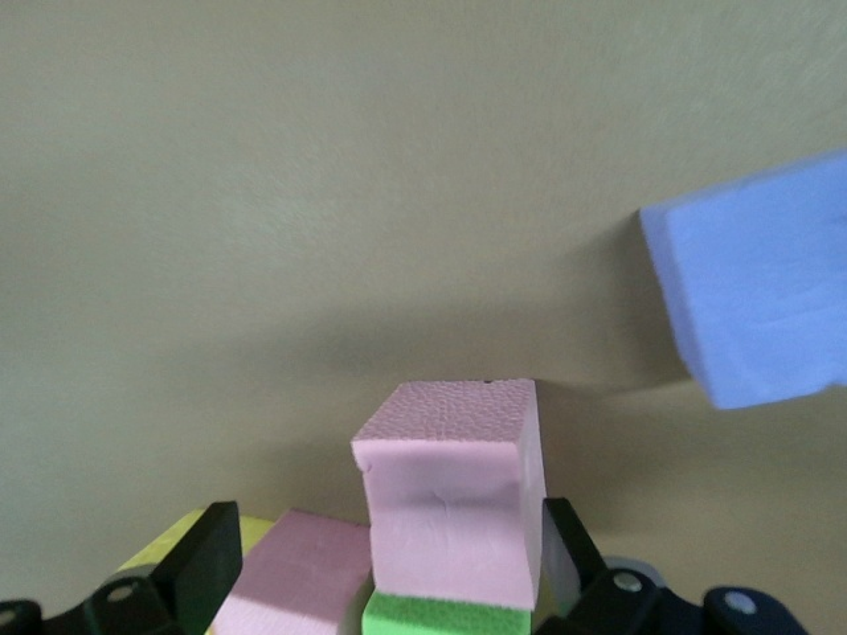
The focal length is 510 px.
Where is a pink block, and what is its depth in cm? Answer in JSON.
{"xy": [447, 453], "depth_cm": 16.3}
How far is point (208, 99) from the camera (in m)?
0.231
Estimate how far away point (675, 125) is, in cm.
18.1
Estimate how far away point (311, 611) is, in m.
0.197
